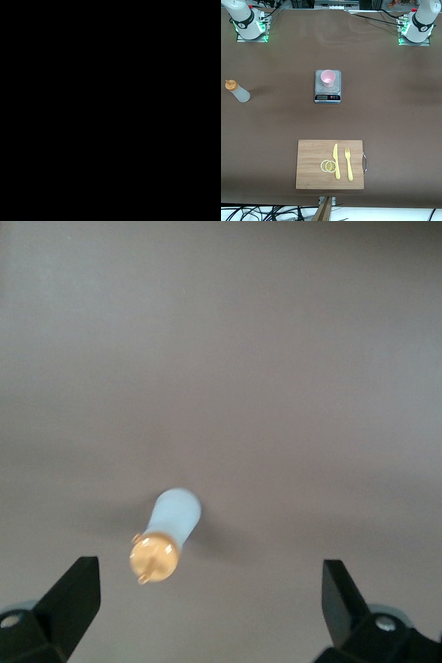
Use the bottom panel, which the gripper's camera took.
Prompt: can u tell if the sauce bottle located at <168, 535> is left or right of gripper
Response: left

